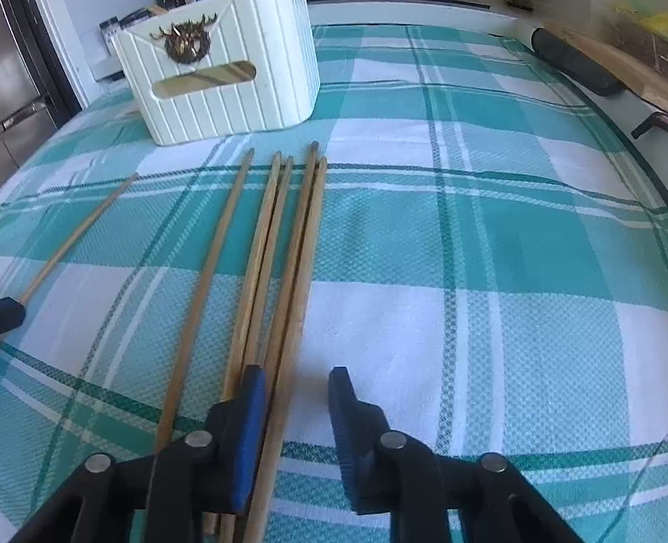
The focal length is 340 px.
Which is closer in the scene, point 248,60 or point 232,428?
point 232,428

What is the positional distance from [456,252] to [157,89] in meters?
0.26

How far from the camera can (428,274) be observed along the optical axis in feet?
0.51

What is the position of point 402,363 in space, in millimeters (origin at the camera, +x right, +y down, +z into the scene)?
(28, 37, 130)

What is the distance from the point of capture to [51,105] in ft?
2.04

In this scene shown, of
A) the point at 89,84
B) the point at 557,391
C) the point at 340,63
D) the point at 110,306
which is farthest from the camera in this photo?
the point at 89,84

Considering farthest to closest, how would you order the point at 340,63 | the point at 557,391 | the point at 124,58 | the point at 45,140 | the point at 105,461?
the point at 45,140, the point at 340,63, the point at 124,58, the point at 557,391, the point at 105,461

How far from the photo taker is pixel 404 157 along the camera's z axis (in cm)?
22.0

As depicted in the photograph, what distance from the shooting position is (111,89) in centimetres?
52.0

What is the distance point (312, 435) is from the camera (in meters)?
0.11

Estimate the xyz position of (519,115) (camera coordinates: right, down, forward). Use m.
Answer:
(0.179, -0.147, 0.259)

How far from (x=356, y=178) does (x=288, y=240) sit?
0.07 meters

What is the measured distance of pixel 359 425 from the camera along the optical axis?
83 millimetres

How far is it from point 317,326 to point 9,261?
0.974 ft

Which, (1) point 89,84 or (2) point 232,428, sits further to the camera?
(1) point 89,84

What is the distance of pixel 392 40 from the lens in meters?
0.45

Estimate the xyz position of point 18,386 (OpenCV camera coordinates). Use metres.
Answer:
(-0.185, 0.068, 0.124)

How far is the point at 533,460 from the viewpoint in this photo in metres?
0.10

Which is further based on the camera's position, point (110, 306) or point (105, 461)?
point (110, 306)

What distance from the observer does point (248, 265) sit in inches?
6.43

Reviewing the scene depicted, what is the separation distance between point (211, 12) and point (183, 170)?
128mm

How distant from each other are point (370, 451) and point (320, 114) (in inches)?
10.69

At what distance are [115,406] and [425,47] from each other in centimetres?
55.4
